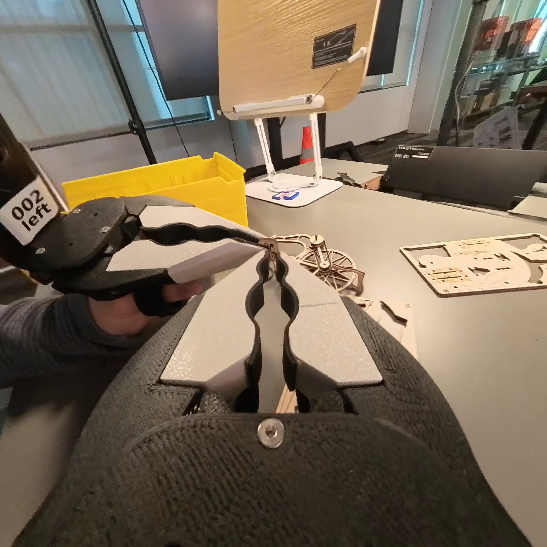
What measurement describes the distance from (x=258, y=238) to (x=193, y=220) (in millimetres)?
49

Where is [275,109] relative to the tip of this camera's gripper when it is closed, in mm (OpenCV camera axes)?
(3, -293, 276)

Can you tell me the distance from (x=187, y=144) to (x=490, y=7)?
5.348 m

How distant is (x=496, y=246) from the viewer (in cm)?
27.1

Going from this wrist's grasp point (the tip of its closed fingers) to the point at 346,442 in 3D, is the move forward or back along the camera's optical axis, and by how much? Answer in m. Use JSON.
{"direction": "back", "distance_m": 0.105}

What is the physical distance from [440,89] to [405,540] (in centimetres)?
562.3

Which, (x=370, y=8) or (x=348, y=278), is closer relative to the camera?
(x=348, y=278)

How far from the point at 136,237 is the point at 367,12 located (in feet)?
1.397

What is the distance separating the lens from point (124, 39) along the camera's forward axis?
6.268 feet

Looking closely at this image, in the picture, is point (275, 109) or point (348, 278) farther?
point (275, 109)

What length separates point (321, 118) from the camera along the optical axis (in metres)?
1.640

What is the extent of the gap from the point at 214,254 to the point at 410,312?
0.598ft

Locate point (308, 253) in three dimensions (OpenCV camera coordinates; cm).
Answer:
(4.3, -2.4, 27.9)

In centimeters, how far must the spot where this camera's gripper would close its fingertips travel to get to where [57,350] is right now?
19.2

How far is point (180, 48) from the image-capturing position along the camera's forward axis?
40.59 inches

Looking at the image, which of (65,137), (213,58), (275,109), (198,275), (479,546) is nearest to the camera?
(479,546)

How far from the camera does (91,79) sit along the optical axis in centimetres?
188.1

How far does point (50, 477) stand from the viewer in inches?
5.77

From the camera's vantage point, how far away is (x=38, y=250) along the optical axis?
6.07 inches

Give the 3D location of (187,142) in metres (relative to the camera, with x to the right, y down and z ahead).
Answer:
(-0.916, -1.397, 2.455)

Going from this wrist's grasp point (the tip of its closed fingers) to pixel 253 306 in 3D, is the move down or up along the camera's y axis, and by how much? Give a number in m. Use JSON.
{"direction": "down", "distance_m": 0.028}

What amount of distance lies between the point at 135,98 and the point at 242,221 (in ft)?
8.576

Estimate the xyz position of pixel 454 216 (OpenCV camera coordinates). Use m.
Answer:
(0.272, -0.085, 0.345)

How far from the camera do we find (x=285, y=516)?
39mm

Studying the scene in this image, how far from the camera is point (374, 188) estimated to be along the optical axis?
21.67 inches

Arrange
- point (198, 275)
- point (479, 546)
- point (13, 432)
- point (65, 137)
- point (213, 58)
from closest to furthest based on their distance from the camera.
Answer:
point (479, 546) < point (198, 275) < point (13, 432) < point (213, 58) < point (65, 137)

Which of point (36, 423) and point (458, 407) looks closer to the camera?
point (458, 407)
